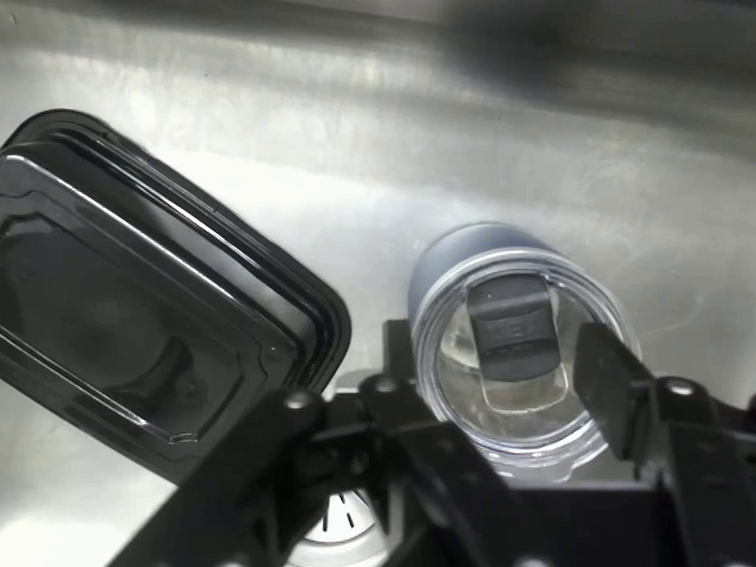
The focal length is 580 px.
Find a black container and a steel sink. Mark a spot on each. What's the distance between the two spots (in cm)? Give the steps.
Black container: at (127, 292), depth ≈ 28.3 cm
Steel sink: at (741, 330), depth ≈ 33.1 cm
Difference in the image plane ≈ 33.0 cm
Depth difference = 33.1 - 28.3 = 4.8 cm
Total distance = √(difference in the image plane² + depth difference²) = √(33.0² + 4.8²) = 33.3 cm
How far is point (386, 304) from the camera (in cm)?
33.4
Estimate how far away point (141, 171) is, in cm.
31.2
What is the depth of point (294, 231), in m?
0.33
